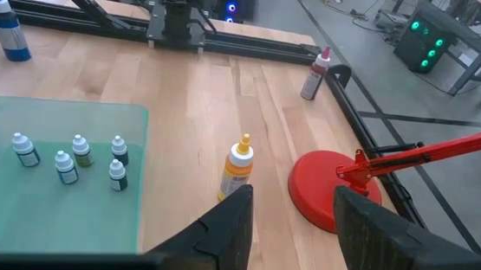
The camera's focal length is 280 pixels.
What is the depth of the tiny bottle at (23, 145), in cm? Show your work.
True span ≈ 4.7 cm
Edges: (16, 132), (33, 165)
Span in the image = sqrt((33 - 16)^2 + (165 - 132)^2) = 37 px
Depth = focal length * true span / span in the image = 280 * 4.7 / 37 = 35.6 cm
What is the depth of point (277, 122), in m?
0.551
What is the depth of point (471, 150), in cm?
34.2
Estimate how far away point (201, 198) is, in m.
0.390
